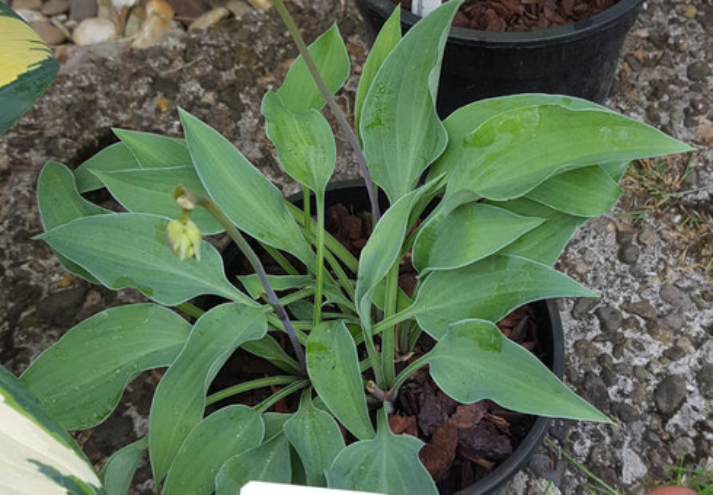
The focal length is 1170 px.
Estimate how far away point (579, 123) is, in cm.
66.0
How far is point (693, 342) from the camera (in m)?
0.912
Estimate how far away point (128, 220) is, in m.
0.673
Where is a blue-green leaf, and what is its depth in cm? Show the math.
Location: (547, 149)
Endpoints: (454, 169), (687, 146)
Size in the image = √((687 − 454)² + (169 − 146)²) = 234 px
Physical size ≈ 13.4 cm
Depth = focal length × physical size ÷ size in the image = 1170 × 13.4 ÷ 234 = 67.0 cm
